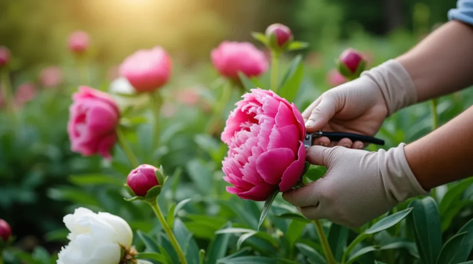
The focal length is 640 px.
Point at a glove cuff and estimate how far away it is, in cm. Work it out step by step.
Position in the image: (398, 175)
Edges: (387, 150), (408, 198)
Size in pixels = sqrt((408 - 387)**2 + (198 - 150)**2) = 52 px
True size ~ 7.1 cm
Depth = focal length * true size / size in pixels = 640 * 7.1 / 52 = 87.4 cm
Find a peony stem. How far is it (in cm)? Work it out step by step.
Position in the image: (156, 117)
Edges: (155, 149), (156, 90)
Size in pixels = sqrt((156 - 155)**2 + (149 - 90)**2) = 59 px
True size ~ 13.8 cm
Depth = focal length * true size / size in pixels = 640 * 13.8 / 59 = 149.7 cm
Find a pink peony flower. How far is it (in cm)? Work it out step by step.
Position in the image: (263, 145)
Edges: (257, 200), (269, 90)
Size in pixels = sqrt((269 - 257)**2 + (200 - 90)**2) = 111 px
True size ~ 15.0 cm
Depth = focal length * true size / size in pixels = 640 * 15.0 / 111 = 86.5 cm
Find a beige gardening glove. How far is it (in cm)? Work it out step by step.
Position in the image: (354, 184)
Edges: (283, 197), (413, 175)
Size in pixels = sqrt((413 - 283)**2 + (197 - 175)**2) = 132 px
True size ~ 18.3 cm
Depth = focal length * true size / size in pixels = 640 * 18.3 / 132 = 88.7 cm
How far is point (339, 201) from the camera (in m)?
0.90
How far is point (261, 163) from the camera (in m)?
0.85
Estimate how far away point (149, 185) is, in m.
0.94
